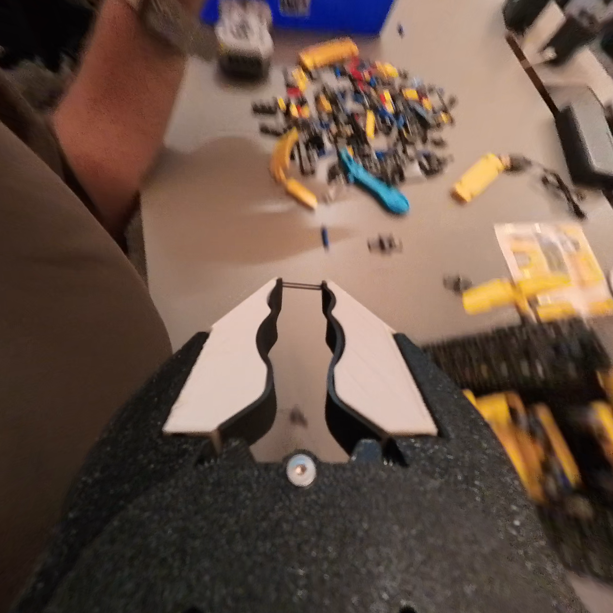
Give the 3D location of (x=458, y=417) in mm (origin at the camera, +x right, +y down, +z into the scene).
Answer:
(39, 29, 67)

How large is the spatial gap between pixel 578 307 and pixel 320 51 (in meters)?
0.45

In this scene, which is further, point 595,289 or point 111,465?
point 595,289

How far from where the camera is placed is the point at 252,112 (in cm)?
30.5

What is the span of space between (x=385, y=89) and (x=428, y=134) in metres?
0.09

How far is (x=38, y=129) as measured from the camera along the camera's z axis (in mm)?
189

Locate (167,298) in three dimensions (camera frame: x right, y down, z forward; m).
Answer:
(-0.123, -0.007, 0.228)

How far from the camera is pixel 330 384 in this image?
0.08 m

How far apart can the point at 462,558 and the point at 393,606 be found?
0.044 ft

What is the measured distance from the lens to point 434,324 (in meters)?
0.26

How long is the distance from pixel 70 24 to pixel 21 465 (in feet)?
3.74

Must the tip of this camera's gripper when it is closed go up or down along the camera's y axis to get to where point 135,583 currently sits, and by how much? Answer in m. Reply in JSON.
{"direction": "down", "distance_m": 0.056}

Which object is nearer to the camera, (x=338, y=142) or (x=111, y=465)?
(x=111, y=465)

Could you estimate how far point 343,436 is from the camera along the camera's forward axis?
7.6 centimetres

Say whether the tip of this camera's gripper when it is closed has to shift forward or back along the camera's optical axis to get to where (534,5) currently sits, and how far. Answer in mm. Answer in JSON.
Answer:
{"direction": "forward", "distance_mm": 265}

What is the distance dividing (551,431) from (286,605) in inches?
7.30

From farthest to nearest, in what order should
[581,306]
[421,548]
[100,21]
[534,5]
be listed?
1. [534,5]
2. [581,306]
3. [100,21]
4. [421,548]

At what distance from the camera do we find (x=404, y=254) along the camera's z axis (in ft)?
0.92

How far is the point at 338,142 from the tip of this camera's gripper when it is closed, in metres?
0.24

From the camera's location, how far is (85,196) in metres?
0.23

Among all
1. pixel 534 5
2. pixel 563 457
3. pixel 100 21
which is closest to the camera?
pixel 563 457

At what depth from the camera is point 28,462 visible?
11.5 cm

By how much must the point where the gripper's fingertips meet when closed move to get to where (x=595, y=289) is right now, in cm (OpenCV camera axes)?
(33.9, -0.5, 14.9)

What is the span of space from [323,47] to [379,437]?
1.564 feet

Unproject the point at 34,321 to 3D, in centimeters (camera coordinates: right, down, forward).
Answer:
(-13.7, 0.7, 13.0)

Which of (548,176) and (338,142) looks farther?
(548,176)

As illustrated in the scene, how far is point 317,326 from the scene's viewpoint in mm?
241
